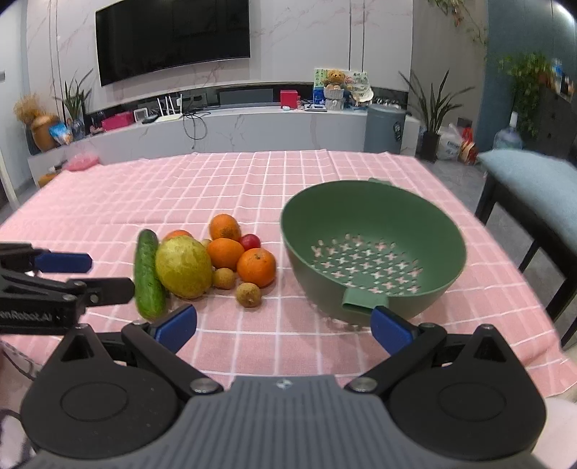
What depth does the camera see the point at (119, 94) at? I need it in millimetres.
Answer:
I'd estimate 1651 millimetres.
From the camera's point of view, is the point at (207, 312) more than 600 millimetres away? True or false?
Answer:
false
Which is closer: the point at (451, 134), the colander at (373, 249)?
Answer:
Pretty sure it's the colander at (373, 249).
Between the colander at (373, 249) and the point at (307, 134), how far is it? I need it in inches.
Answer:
Around 61.1 inches, point to point.
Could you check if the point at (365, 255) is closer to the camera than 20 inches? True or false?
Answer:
true
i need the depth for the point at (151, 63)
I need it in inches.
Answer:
About 57.6 inches from the camera.
